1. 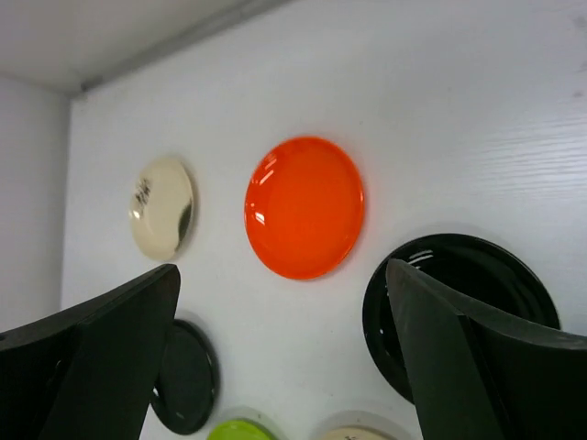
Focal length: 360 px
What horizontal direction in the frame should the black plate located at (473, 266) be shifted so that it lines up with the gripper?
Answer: left
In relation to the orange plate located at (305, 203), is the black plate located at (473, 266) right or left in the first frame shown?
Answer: right
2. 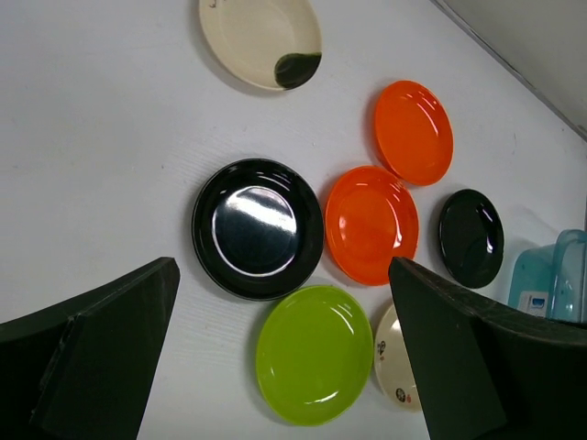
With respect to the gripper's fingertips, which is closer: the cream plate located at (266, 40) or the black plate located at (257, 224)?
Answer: black plate
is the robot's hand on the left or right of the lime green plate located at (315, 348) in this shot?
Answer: left
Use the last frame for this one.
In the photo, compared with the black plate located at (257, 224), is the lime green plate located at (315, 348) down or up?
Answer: down
